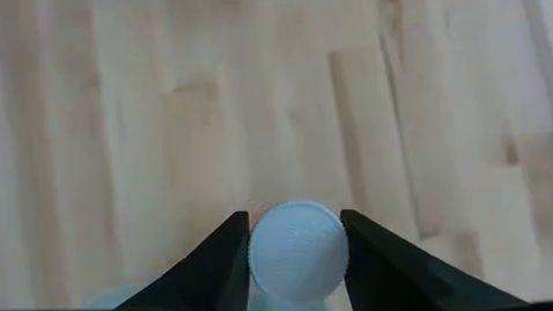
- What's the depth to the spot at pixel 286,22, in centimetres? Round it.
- Somewhere near 30 cm.
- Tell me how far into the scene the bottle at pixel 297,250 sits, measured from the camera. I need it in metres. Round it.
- Depth: 0.09 m.
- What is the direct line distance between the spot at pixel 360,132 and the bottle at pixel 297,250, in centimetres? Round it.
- Close to 21 cm.
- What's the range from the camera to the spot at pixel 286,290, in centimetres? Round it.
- Roughly 9 cm.
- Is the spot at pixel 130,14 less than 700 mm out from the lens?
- Yes
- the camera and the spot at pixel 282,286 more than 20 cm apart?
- No
